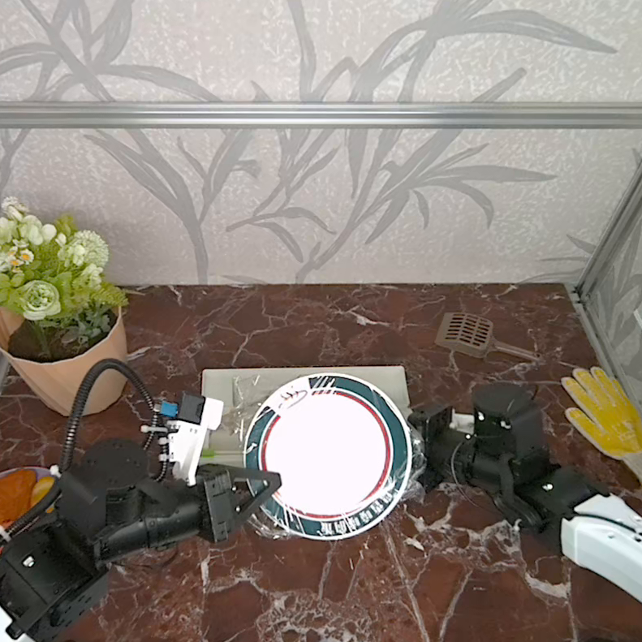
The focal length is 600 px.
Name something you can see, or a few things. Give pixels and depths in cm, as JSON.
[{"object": "yellow work glove", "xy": [609, 422], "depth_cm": 101.9}, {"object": "brown slotted spatula", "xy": [466, 333], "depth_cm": 113.2}, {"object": "white green artificial flowers", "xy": [36, 269], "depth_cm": 85.4}, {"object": "beige flower pot", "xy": [45, 355], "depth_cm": 97.0}]
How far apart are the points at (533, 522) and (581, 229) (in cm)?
77.8
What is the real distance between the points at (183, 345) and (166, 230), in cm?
23.0
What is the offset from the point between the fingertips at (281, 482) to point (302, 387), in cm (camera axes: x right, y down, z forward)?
2.3, -10.4, -0.7
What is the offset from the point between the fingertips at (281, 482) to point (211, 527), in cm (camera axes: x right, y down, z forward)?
-6.6, 2.2, -8.5
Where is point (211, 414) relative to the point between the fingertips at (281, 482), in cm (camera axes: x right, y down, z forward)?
-7.2, -7.8, -3.7
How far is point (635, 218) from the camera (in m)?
1.095
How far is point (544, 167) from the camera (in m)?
1.071
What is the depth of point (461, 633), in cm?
81.6
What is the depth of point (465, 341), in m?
1.114
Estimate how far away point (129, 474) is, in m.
0.505
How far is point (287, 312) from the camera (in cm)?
120.0
